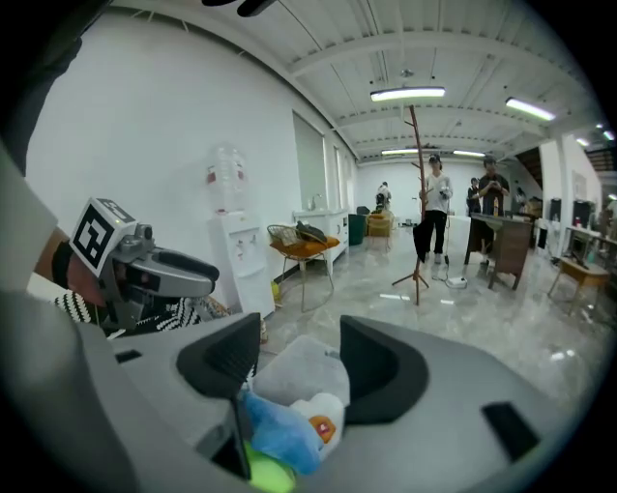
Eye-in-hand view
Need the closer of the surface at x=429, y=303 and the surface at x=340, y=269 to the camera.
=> surface at x=429, y=303
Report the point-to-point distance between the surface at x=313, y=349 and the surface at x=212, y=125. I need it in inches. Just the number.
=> 64.5
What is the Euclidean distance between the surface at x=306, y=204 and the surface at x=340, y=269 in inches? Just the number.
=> 45.4
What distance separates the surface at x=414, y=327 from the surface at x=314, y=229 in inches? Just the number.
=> 41.1
